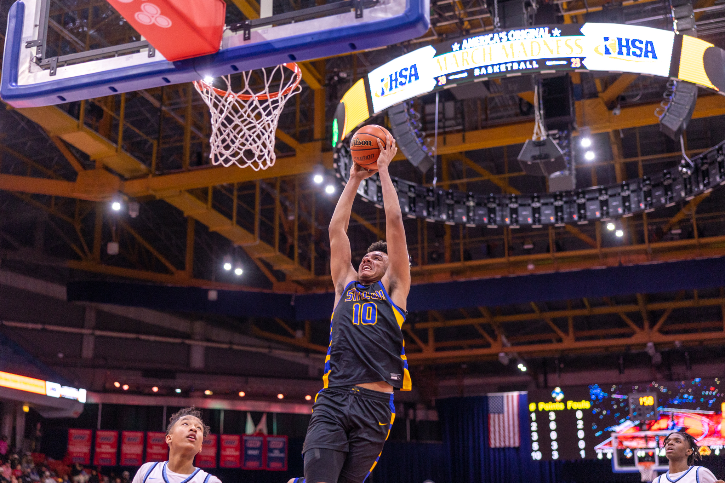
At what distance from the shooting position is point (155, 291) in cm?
1955

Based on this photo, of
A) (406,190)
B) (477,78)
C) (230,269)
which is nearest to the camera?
(477,78)

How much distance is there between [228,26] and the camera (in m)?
5.52

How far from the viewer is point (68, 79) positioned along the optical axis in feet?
18.5

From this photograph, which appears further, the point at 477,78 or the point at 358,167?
the point at 477,78

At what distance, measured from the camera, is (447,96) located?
1382 cm

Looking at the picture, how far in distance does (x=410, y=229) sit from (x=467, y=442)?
8401mm

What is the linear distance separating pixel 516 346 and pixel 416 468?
5492 mm

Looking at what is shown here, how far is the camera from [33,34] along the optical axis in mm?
5848

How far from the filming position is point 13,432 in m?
20.3

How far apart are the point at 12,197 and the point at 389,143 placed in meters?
19.7

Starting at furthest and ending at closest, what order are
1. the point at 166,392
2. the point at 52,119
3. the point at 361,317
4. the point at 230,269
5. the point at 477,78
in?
1. the point at 166,392
2. the point at 230,269
3. the point at 52,119
4. the point at 477,78
5. the point at 361,317

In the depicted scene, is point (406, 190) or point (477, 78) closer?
point (477, 78)

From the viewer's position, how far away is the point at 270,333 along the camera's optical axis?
26.4 meters

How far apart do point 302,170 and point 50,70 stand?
29.6ft

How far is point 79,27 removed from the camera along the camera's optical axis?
815 centimetres

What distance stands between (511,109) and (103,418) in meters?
15.3

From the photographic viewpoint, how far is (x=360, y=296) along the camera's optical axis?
4305 millimetres

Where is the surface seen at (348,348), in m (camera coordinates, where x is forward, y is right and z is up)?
(4.13, -0.08, -0.60)

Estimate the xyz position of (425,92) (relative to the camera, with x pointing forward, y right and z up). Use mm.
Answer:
(9641, 825, 1951)

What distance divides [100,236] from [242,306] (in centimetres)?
498

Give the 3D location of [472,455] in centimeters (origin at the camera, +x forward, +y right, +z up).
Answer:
(2584, 386, -751)
